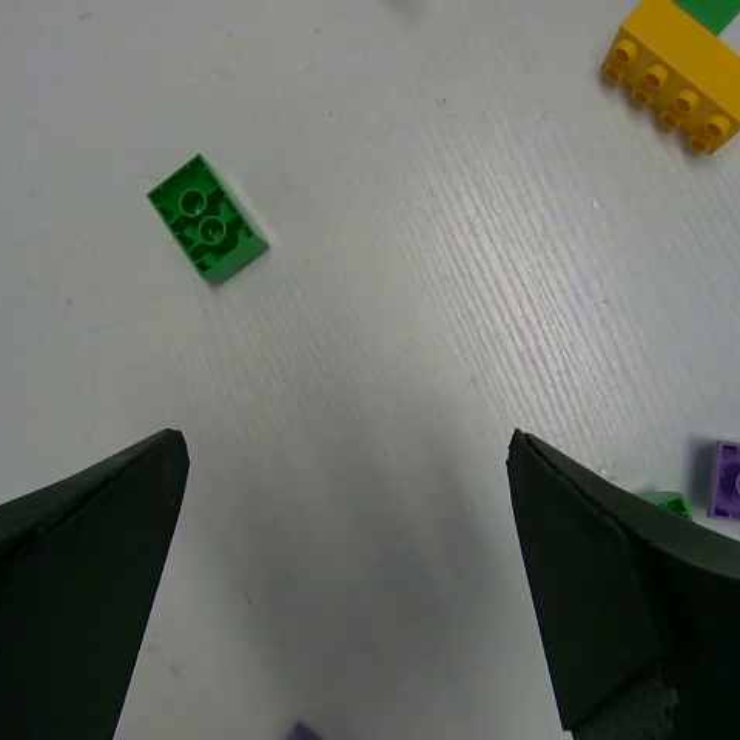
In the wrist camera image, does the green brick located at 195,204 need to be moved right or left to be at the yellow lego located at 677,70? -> right
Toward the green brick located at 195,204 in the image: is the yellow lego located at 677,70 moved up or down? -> down
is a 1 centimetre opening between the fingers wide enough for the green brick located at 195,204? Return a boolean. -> false
